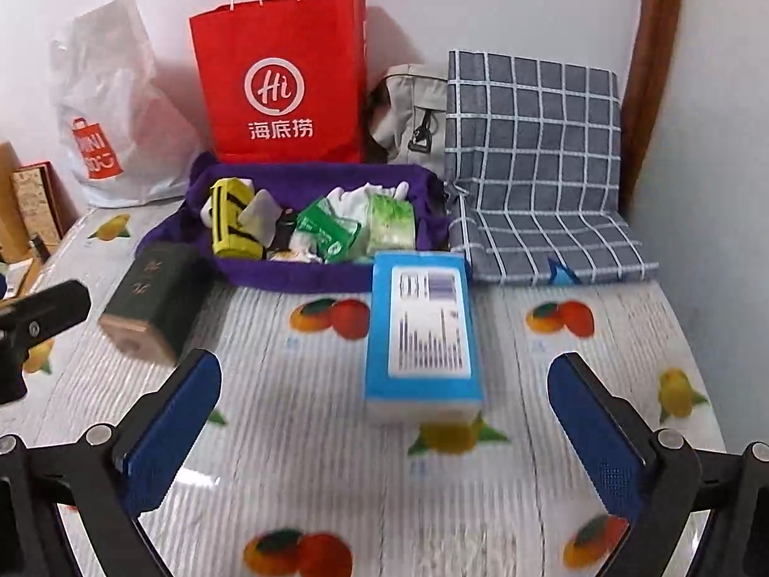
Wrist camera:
Operator: Which would turn out longer in real life, the blue box at (421, 336) or the checked cloth at (535, 147)?
Robot: checked cloth
Operator: To reach the grey bag at (409, 117), which way would the checked cloth at (535, 147) need to slide across the image, right or left?
Robot: left
Operator: Which way does the blue box at (421, 336) need to move relative to the camera to reach the checked cloth at (535, 147), farther or closer?
Robot: farther
Operator: Does sliding the grey bag at (409, 117) across to the blue box at (421, 336) bring it closer to the camera or take it farther from the camera?
Robot: closer
Operator: Measured from the checked cloth at (535, 147), is the blue box at (421, 336) up or down in the camera frame?
Robot: down
Operator: For reaching the blue box at (421, 336), does the grey bag at (409, 117) go up or down in the picture?
Robot: down
